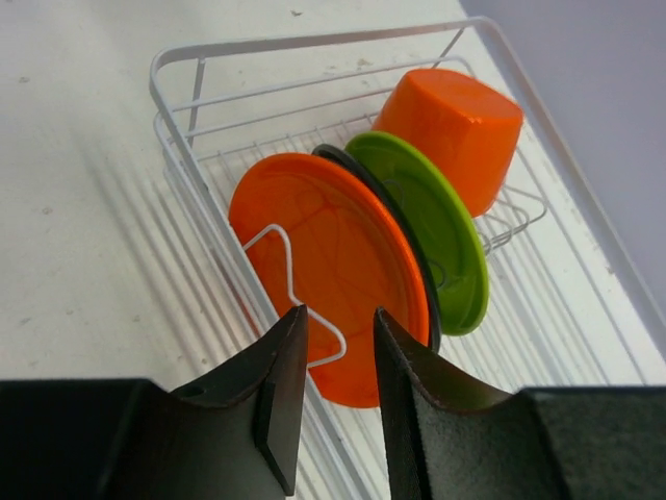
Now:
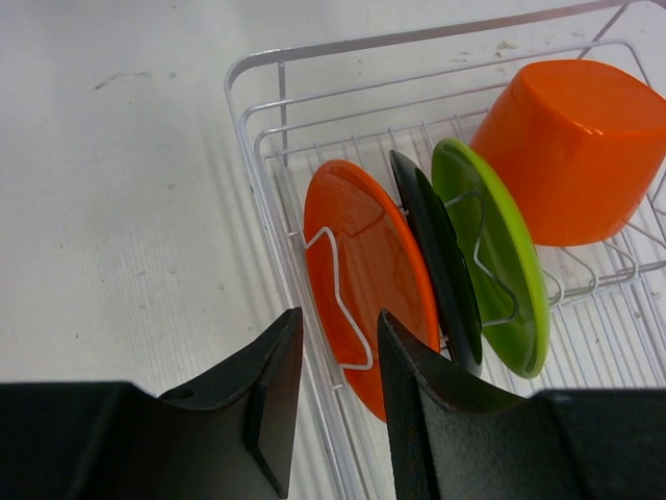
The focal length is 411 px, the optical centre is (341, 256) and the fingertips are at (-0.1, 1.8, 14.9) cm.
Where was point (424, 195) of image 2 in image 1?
[373, 178]
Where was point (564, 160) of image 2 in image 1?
[458, 145]
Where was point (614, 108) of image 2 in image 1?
[481, 103]
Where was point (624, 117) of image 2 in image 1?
[491, 108]
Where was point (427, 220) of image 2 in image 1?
[383, 199]
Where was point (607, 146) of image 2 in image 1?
[485, 131]
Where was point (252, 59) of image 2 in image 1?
[173, 53]
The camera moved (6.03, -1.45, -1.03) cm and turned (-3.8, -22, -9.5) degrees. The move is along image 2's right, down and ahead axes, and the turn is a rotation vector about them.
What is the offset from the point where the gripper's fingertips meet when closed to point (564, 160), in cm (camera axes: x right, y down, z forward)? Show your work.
Same point in image 1: (458, 145)
Lens distortion: small
Corrected for the turn = (458, 145) rotated by (3.8, 22, 9.5) degrees = (692, 127)
Parallax in x = 692 - 564 = 128 px
Pixels from centre = 692 - 341 = 351 px
Depth = (focal length * move right - pixels from centre * move ahead) / parallax = (411 * 6.03 - 351 * (-1.03)) / 128 = (2478.33 - (-361.53)) / 128 = 2839.86 / 128 = 22.2 cm
Right of the camera ≈ 12.2 cm
Down from the camera ≈ -5.2 cm
Offset = (right, down, depth) - fingertips = (12.2, -5.2, 22.2) - (-0.1, 1.8, 14.9) = (12.3, -7.0, 7.3) cm
Would the fingertips close on that exact spot? no
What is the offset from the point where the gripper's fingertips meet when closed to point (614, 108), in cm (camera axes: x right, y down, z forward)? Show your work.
Same point in image 1: (481, 103)
Lens distortion: small
Corrected for the turn = (481, 103) rotated by (3.8, 22, 9.5) degrees = (741, 73)
Parallax in x = 741 - 614 = 127 px
Pixels from centre = 741 - 341 = 400 px
Depth = (focal length * move right - pixels from centre * move ahead) / parallax = (411 * 6.03 - 400 * (-1.03)) / 127 = (2478.33 - (-412)) / 127 = 2890.33 / 127 = 22.8 cm
Right of the camera ≈ 15.4 cm
Down from the camera ≈ -8.3 cm
Offset = (right, down, depth) - fingertips = (15.4, -8.3, 22.8) - (-0.1, 1.8, 14.9) = (15.5, -10.1, 7.9) cm
Would the fingertips close on that exact spot? no
